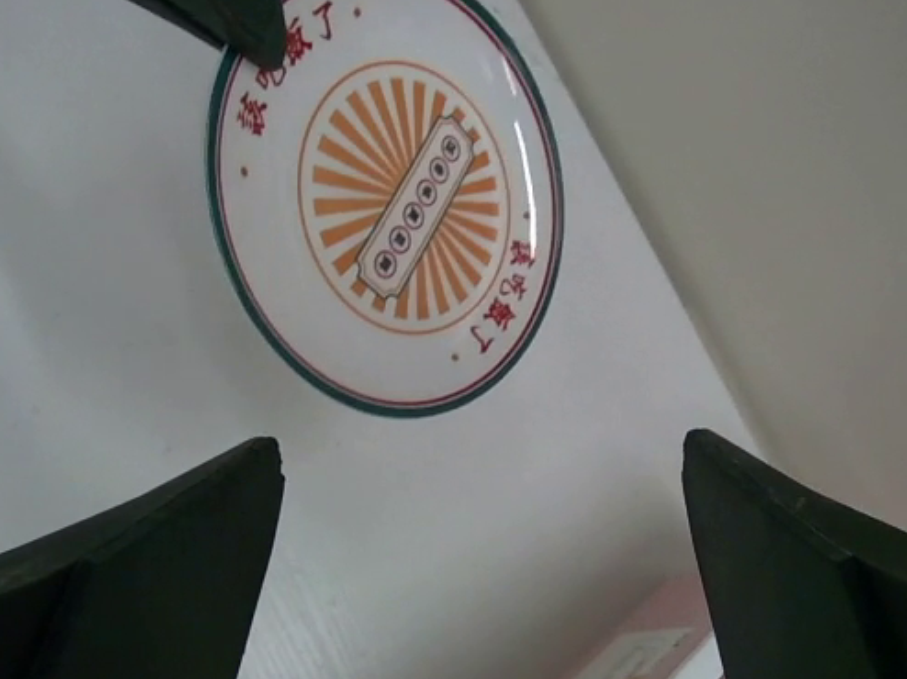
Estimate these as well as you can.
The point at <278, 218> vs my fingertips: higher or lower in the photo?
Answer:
higher
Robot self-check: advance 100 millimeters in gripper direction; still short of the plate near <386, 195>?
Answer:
yes
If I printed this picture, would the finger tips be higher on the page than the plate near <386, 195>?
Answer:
no
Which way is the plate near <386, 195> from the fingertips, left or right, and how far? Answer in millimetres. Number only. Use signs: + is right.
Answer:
-38
